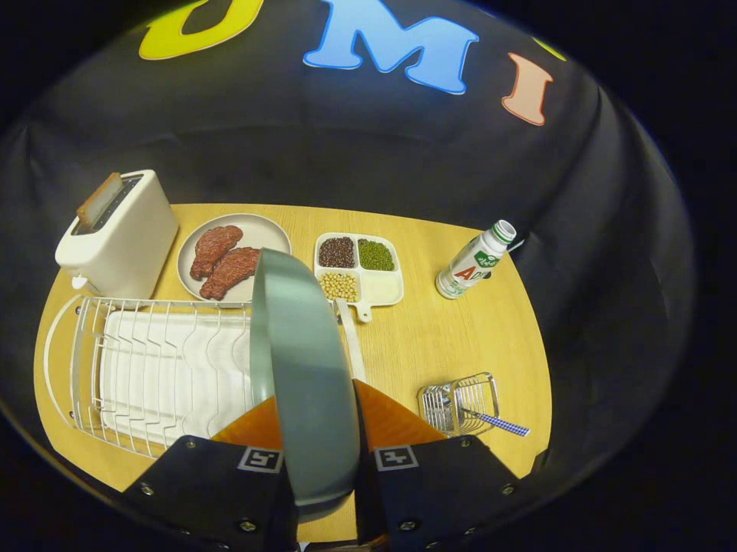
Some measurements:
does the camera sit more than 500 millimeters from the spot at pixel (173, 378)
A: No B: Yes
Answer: A
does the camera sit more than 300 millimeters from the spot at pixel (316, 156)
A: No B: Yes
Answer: B
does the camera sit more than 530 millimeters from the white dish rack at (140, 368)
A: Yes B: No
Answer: B
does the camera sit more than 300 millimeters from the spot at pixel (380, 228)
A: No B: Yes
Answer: B
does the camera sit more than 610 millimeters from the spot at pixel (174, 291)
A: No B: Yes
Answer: A
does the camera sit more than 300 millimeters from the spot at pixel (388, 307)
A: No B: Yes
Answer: B
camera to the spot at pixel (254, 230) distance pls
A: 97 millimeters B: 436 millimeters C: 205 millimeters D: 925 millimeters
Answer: B
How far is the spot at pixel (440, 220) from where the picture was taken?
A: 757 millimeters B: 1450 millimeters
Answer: A
